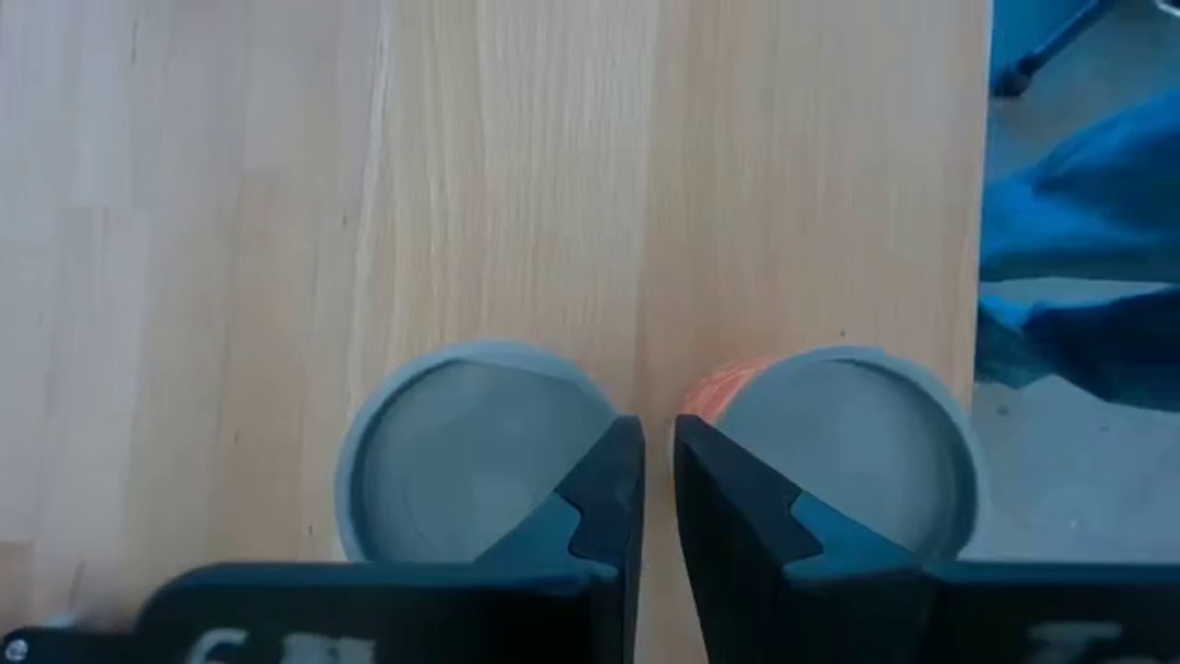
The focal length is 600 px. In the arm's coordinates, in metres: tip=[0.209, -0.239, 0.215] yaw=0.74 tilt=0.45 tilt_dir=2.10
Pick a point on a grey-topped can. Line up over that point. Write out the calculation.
Grey-topped can: at (463, 452)
Going straight down, the gripper lands at: (603, 421)
Offset right in the image ~ -0.038 m
Offset up in the image ~ -0.005 m
Image right, in the arm's axes = (cos(yaw), sin(yaw)) = (cos(0.74), sin(0.74)) = (0.738, 0.674)
Image up, in the arm's axes = (-sin(yaw), cos(yaw)) = (-0.674, 0.738)
Move = offset right * image right + offset up * image up = -0.038 * (0.738, 0.674) + (-0.005) * (-0.674, 0.738) = (-0.025, -0.029) m
Target = tip + move = (0.209, -0.239) + (-0.025, -0.029) = (0.184, -0.268) m
Distance to move = sqrt((-0.025)**2 + (-0.029)**2) = 0.038 m
Already lined up (within 0.02 m)? 0.038 >= 0.02, so no
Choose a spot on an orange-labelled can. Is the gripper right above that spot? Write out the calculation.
Orange-labelled can: at (858, 434)
Going straight down, the gripper lands at: (603, 421)
Offset right in the image ~ 0.051 m
Offset up in the image ~ -0.001 m
Image right, in the arm's axes = (cos(yaw), sin(yaw)) = (cos(0.74), sin(0.74)) = (0.738, 0.674)
Image up, in the arm's axes = (-sin(yaw), cos(yaw)) = (-0.674, 0.738)
Move = offset right * image right + offset up * image up = 0.051 * (0.738, 0.674) + (-0.001) * (-0.674, 0.738) = (0.038, 0.034) m
Target = tip + move = (0.209, -0.239) + (0.038, 0.034) = (0.247, -0.205) m
Distance to move = sqrt(0.038**2 + 0.034**2) = 0.051 m
Lined up (within 0.02 m)? 0.051 >= 0.02, so no
